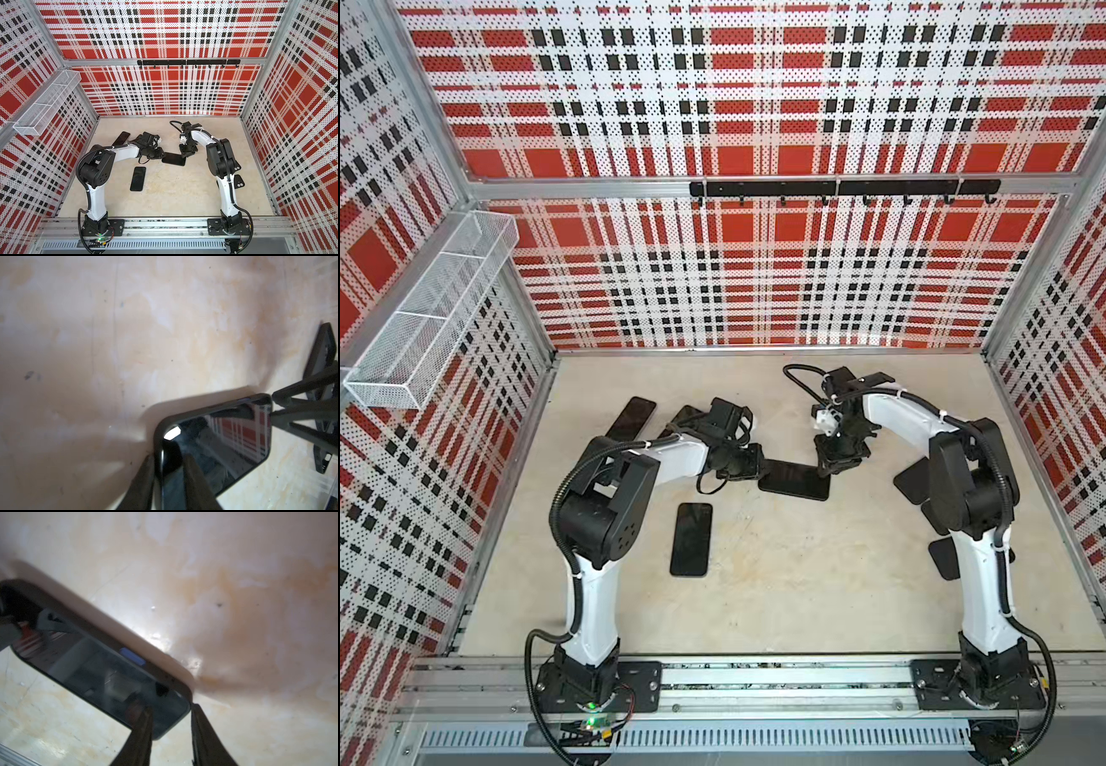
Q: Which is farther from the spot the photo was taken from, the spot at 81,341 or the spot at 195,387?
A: The spot at 195,387
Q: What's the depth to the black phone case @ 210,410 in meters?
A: Around 0.114 meters
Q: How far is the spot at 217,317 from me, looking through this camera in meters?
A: Around 0.125 meters
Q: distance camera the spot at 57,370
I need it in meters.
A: Around 0.070 meters
